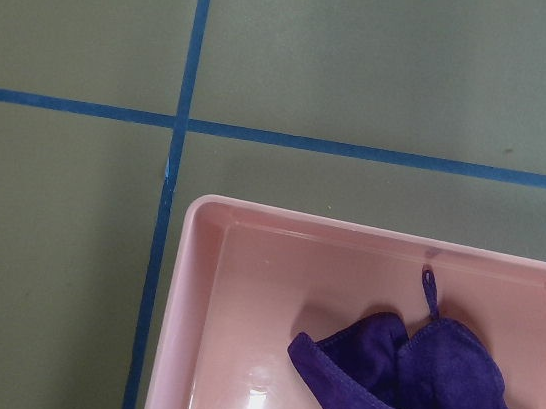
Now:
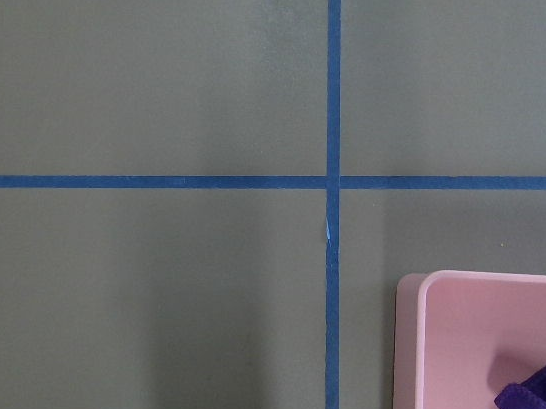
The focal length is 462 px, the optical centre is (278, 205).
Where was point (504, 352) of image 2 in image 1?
[310, 307]
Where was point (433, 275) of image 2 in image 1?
[203, 198]
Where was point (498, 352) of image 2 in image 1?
[305, 306]
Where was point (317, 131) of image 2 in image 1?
[174, 73]
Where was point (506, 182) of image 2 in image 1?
[343, 149]
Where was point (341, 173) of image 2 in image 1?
[190, 116]
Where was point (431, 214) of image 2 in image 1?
[267, 168]
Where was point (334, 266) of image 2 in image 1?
[167, 203]
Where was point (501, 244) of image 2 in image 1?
[328, 206]
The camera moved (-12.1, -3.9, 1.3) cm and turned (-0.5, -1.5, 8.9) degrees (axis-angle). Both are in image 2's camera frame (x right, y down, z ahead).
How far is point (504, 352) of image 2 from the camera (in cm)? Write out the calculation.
Same point in image 1: (310, 307)
Lens distortion: small
Without the rotation = (310, 307) rotated by (0.5, 1.5, -8.9) degrees = (337, 296)
Parallax in x = 337 - 504 = -167 px
Pixels from centre = 337 - 278 = 59 px
Depth = (focal length * move right - pixels from centre * move ahead) / parallax = (462 * (-12.1) - 59 * 1.3) / (-167) = (-5590.2 - 76.7) / (-167) = -5666.9 / (-167) = 33.9 cm
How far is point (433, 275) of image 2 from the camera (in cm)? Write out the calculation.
Same point in image 1: (203, 198)
Lens distortion: small
Without the rotation = (203, 198) rotated by (0.5, 1.5, -8.9) degrees = (215, 205)
Parallax in x = 215 - 433 = -218 px
Pixels from centre = 215 - 278 = -63 px
Depth = (focal length * move right - pixels from centre * move ahead) / parallax = (462 * (-12.1) - (-63) * 1.3) / (-218) = (-5590.2 - (-81.9)) / (-218) = -5508.3 / (-218) = 25.3 cm
